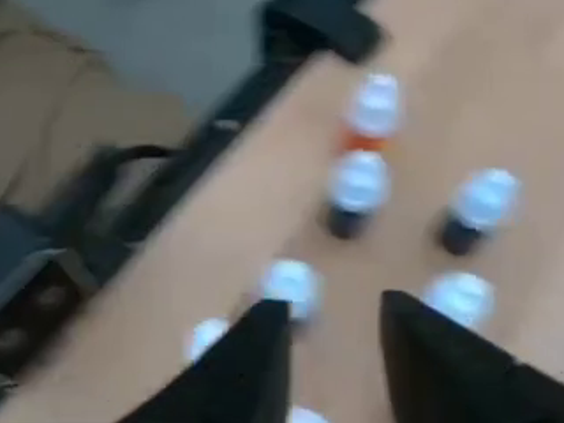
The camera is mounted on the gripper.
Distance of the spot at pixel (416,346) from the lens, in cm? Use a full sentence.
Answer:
The spot at pixel (416,346) lies at roughly 8.5 centimeters from the camera.
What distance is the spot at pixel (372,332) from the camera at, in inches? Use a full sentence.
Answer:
Relative to the camera, the spot at pixel (372,332) sits at a depth of 8.5 inches.
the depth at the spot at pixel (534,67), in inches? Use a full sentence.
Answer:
Relative to the camera, the spot at pixel (534,67) sits at a depth of 10.9 inches.
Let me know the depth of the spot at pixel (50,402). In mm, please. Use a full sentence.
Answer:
The spot at pixel (50,402) has a depth from the camera of 198 millimeters.
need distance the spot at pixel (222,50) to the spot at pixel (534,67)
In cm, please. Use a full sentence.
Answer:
The vector from the spot at pixel (222,50) to the spot at pixel (534,67) has a length of 101.7 centimeters.
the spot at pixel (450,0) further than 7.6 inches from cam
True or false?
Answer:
true
